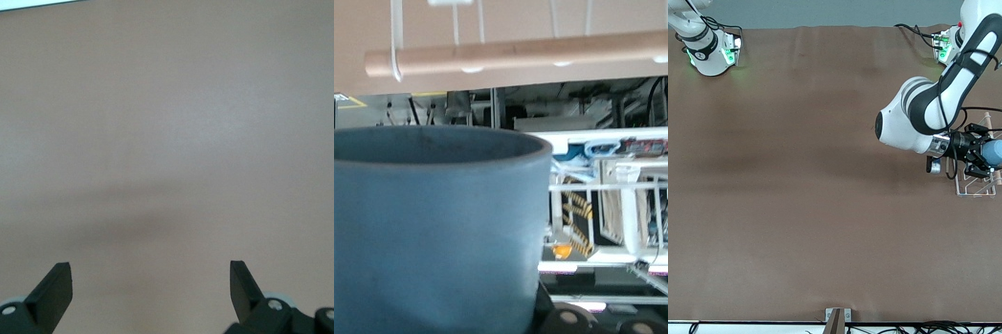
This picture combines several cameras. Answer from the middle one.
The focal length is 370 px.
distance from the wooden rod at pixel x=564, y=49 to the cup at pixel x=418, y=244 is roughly six inches
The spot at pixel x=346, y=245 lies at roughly three inches from the camera.
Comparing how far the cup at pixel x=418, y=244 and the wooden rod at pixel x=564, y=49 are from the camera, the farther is the wooden rod.
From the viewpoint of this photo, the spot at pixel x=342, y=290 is three inches away.
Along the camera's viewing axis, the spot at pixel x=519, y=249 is three inches out.
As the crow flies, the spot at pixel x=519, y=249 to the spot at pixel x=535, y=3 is nineteen inches.
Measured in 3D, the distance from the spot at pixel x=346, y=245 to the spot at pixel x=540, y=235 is two inches.
